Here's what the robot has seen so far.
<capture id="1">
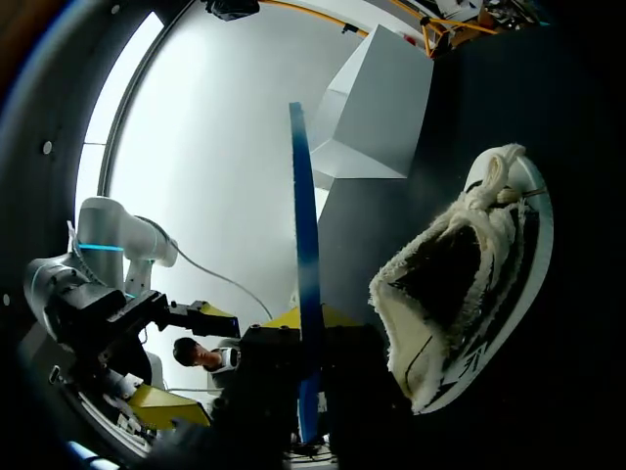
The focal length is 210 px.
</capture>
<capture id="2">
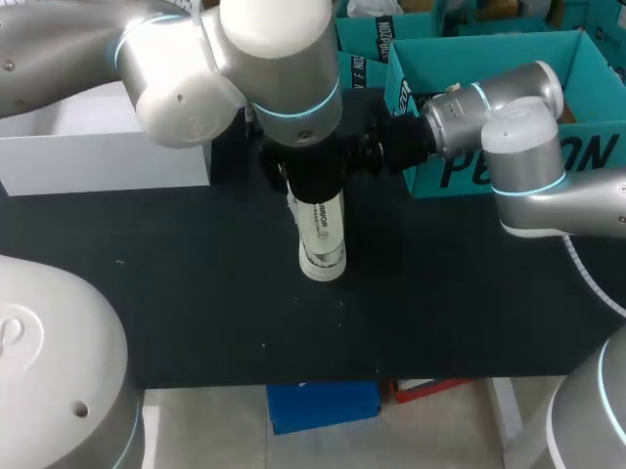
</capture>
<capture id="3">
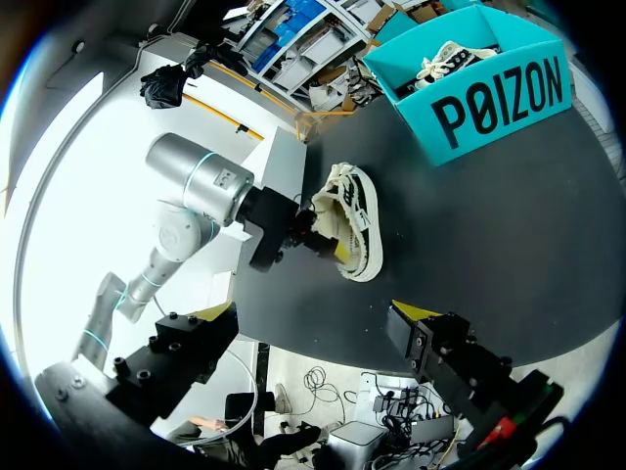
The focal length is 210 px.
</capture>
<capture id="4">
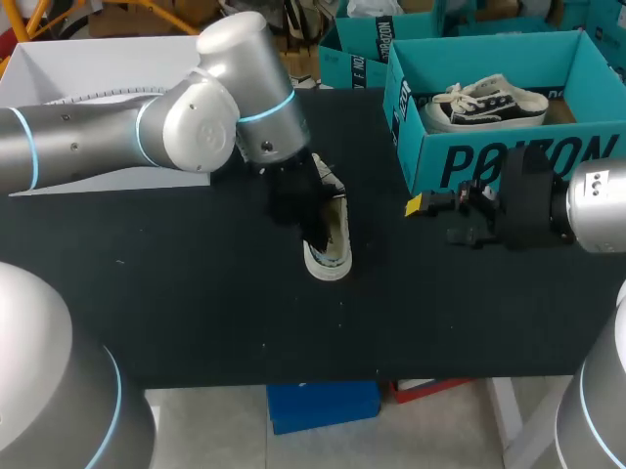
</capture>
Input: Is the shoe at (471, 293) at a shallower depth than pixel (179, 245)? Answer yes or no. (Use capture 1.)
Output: yes
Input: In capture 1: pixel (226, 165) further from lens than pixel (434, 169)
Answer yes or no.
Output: yes
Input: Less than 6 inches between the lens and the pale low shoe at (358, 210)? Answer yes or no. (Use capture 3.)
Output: no
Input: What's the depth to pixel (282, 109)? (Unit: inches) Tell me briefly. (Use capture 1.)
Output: Pixel (282, 109) sits about 51.8 inches away.
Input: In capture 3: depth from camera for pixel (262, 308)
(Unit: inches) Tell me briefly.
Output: 22.7 inches.
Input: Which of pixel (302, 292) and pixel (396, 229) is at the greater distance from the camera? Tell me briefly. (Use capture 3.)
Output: Pixel (302, 292), I'd say.
